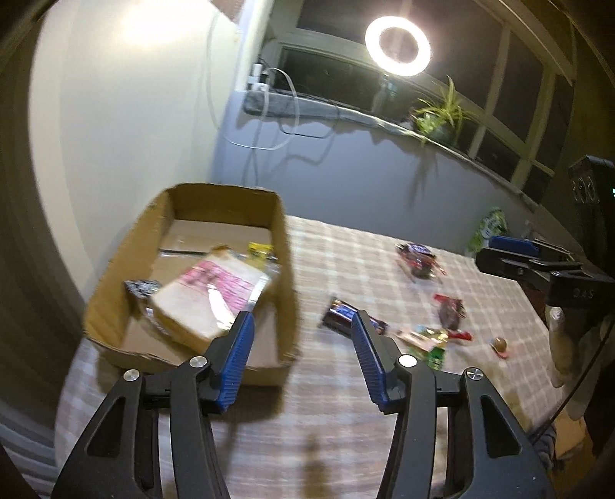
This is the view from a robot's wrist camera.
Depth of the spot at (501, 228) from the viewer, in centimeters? Approximately 77.7 centimeters
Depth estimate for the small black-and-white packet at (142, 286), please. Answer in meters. Approximately 0.191 meters
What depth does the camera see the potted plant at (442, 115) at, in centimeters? Approximately 62.9 centimeters
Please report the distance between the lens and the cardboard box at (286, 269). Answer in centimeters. Approximately 23.1 centimeters
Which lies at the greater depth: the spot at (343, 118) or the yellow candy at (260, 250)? The spot at (343, 118)
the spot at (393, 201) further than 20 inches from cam Yes
